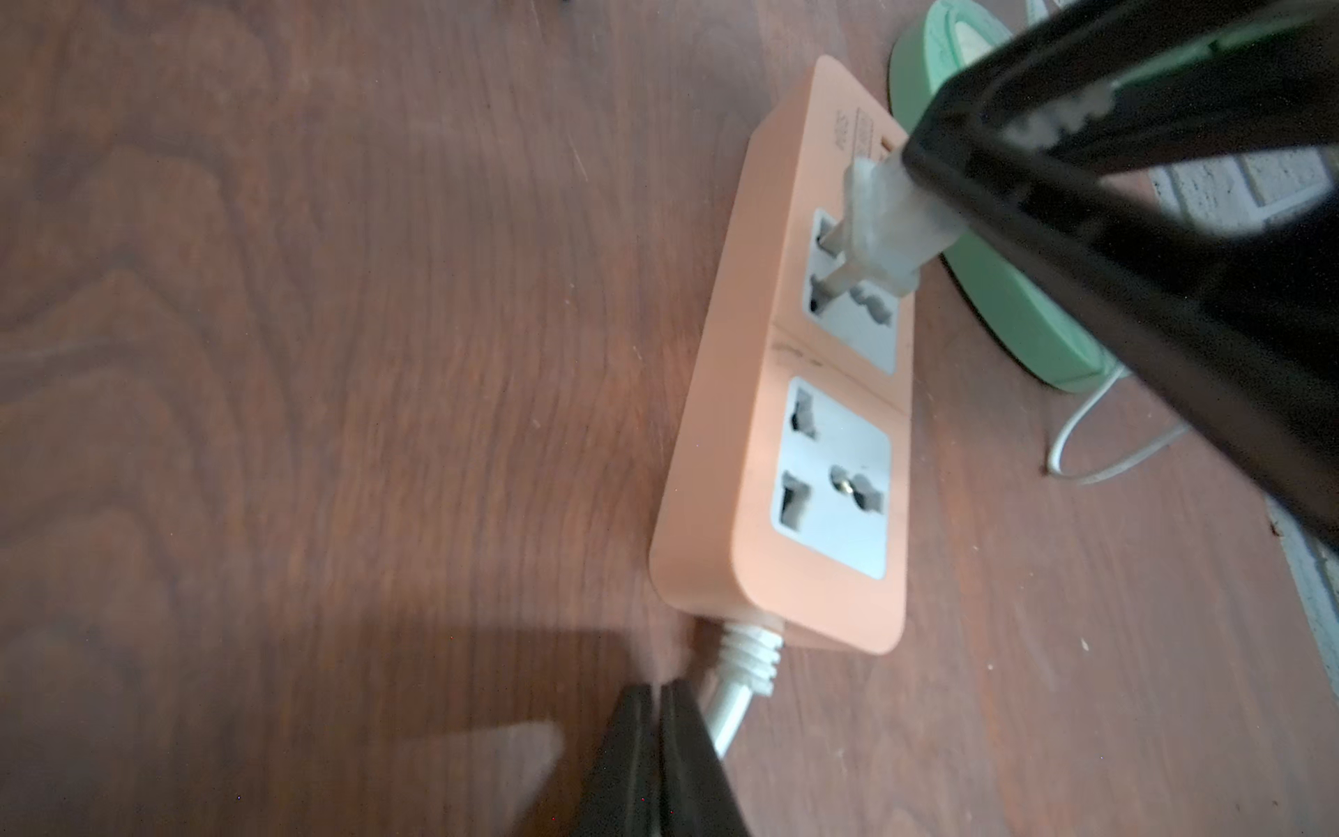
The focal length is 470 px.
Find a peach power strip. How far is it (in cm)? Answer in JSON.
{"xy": [754, 434], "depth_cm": 8.9}
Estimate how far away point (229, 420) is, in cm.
7.4
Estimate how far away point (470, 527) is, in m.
0.087
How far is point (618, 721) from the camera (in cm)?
7.8
